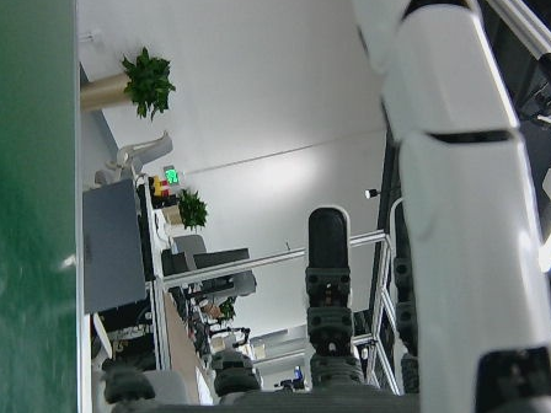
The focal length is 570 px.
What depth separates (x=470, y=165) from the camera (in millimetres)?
92

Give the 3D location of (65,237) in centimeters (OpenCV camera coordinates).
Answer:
(-19.8, 3.0, 53.7)

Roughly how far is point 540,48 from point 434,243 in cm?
102.1

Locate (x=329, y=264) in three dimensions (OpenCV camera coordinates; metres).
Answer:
(0.022, 0.024, 0.230)

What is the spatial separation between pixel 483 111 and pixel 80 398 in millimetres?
455

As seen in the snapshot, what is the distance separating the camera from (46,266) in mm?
460

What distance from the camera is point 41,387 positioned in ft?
1.26

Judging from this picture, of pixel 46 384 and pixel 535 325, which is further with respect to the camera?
pixel 46 384

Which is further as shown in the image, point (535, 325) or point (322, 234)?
point (322, 234)

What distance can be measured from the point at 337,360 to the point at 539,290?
0.12m

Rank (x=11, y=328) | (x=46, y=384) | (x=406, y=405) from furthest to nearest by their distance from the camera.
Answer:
(x=46, y=384) > (x=11, y=328) > (x=406, y=405)

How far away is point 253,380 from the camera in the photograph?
9.12 inches

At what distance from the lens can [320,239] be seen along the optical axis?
240 millimetres

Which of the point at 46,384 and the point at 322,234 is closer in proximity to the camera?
the point at 322,234

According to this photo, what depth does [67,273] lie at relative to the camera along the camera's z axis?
51.4cm

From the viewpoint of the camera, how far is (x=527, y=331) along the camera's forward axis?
83 mm

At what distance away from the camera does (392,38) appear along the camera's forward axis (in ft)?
0.35

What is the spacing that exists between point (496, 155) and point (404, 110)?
1.8cm

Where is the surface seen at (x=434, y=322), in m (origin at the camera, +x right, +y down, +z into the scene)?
(0.025, 0.018, 0.089)

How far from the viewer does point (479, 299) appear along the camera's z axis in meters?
0.09

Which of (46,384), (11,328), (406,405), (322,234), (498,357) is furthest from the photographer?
(46,384)

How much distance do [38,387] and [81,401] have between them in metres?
0.10

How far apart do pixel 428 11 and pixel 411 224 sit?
3.8 centimetres
